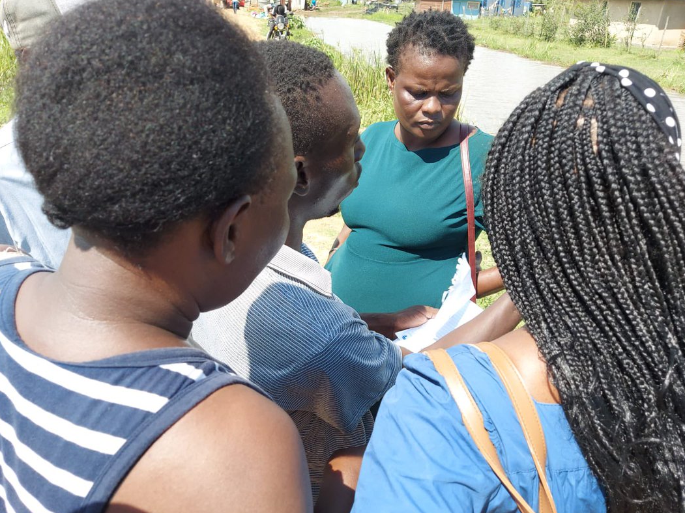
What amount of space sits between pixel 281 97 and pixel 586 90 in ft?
2.90

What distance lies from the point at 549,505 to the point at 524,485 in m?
0.07

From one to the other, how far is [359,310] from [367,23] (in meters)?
49.4

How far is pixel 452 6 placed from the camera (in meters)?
63.6

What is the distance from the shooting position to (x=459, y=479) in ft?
3.69

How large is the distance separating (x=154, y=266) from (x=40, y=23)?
1667 mm

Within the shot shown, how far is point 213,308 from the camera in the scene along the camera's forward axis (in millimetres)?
1134

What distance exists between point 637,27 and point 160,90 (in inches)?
1542

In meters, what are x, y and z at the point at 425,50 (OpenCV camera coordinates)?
(0.42, -1.04, 3.07)

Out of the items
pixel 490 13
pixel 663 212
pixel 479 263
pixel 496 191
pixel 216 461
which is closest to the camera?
pixel 216 461

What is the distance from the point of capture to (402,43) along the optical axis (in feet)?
10.5

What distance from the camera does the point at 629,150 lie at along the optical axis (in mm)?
1148

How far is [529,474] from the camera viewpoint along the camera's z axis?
1.15 m

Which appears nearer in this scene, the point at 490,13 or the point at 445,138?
the point at 445,138

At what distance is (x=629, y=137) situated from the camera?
3.78 ft

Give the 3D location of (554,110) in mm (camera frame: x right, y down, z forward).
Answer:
(435, -299, 1251)

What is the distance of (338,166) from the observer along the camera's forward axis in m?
1.90

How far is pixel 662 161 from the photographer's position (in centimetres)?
115

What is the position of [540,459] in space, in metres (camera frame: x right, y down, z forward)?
(0.38, 0.39, 1.15)

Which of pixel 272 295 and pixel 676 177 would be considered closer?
pixel 676 177

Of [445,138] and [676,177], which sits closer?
[676,177]

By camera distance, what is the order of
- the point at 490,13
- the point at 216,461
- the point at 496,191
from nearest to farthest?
the point at 216,461, the point at 496,191, the point at 490,13

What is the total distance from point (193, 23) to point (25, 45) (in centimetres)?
150
